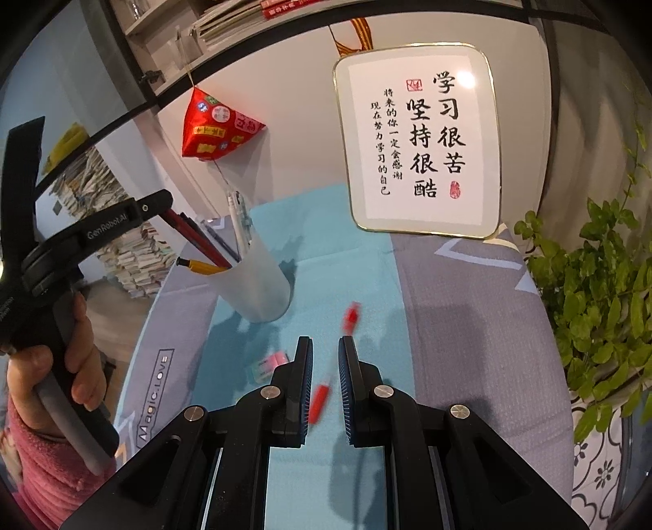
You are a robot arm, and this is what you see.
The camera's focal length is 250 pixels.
From the camera's point of view, which is nearer: the spot at column 356, row 470 or the spot at column 222, row 444?
A: the spot at column 222, row 444
B: the spot at column 356, row 470
Answer: A
From the camera's point of view, which is nearer: the red pen at column 320, row 402 or the pink-and-green eraser at column 267, row 365?
A: the pink-and-green eraser
B: the red pen
Answer: B
From the camera's point of view, which is nearer: the red cloth ornament at column 216, row 126 or the white cup at column 255, row 285?
A: the red cloth ornament
B: the white cup
Answer: B
From the camera's point of view, which is nearer: the yellow-tipped pen at column 196, row 266 or the teal mat at column 367, row 261?
A: the yellow-tipped pen
B: the teal mat
Answer: A
